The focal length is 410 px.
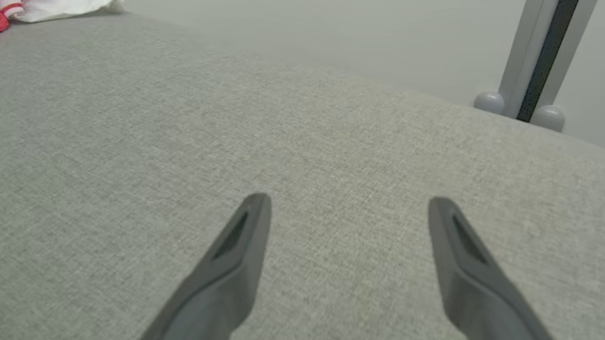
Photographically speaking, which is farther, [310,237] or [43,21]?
[43,21]

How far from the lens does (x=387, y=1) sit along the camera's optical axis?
542 mm

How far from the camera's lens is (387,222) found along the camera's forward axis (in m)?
0.17

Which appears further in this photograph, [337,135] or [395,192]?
[337,135]

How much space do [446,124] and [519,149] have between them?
0.150 feet

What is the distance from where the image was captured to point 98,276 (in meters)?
0.15

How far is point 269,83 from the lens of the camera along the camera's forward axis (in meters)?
0.28

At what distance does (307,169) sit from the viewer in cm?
19.9

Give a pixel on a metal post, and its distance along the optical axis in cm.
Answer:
(552,2), 44.1 cm

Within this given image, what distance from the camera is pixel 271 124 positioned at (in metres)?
0.23

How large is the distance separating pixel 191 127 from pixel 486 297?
190 mm

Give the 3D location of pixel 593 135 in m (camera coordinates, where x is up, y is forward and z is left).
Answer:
(0.046, 0.480, -0.379)

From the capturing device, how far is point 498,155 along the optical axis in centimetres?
21.3

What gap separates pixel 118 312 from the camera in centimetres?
13.8

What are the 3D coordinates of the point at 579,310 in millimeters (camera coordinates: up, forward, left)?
(-50, 129, -98)

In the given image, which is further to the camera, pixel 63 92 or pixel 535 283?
pixel 63 92

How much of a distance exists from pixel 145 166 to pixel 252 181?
5.3cm

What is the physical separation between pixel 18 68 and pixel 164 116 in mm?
137
